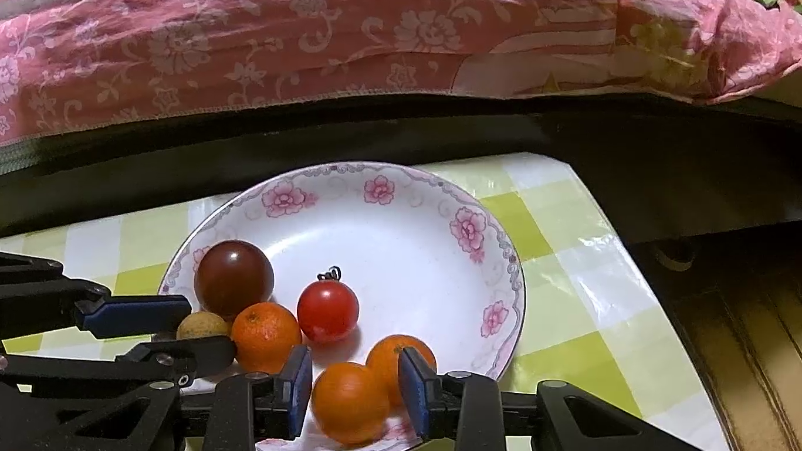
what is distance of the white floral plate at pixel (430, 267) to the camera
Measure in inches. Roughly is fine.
about 9in
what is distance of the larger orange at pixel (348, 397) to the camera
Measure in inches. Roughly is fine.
about 6in
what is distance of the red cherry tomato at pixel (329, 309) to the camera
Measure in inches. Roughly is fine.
about 8in
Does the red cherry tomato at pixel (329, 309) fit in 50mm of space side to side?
yes
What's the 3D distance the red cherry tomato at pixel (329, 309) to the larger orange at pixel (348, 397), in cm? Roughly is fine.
about 5cm
